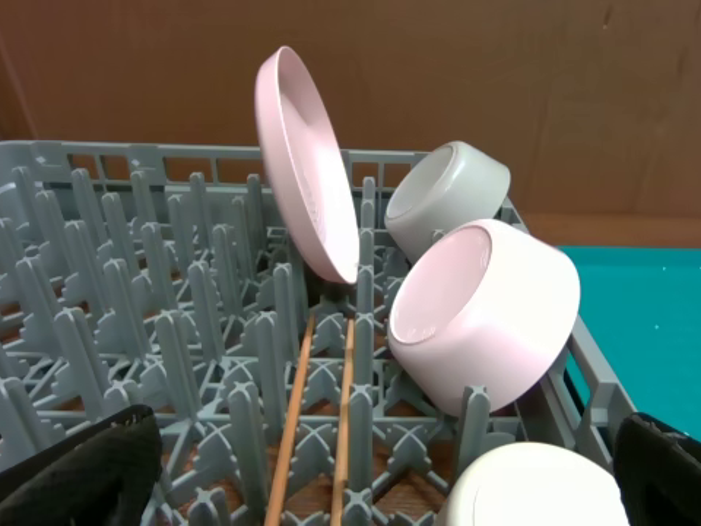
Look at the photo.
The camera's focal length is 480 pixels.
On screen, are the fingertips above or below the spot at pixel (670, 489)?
above

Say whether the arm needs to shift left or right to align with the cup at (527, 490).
right

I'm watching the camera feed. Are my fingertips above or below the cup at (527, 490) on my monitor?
above

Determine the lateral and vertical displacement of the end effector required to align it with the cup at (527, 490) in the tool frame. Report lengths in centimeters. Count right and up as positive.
[4.7, -6.6]

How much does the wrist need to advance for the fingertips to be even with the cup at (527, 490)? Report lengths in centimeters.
3.9

